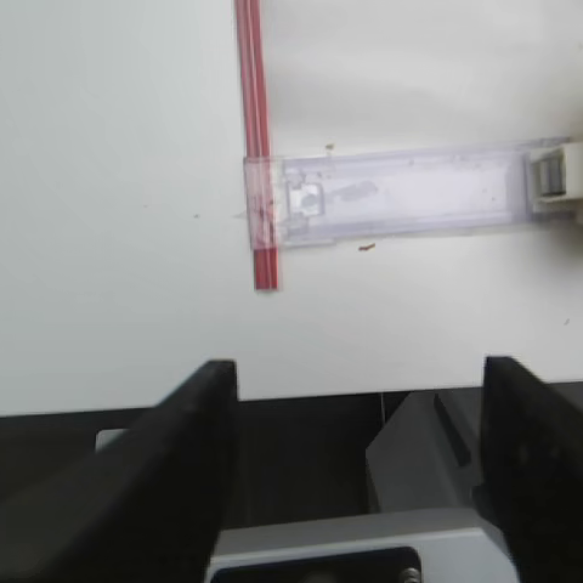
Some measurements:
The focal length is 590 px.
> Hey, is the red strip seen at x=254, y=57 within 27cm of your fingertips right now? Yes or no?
Yes.
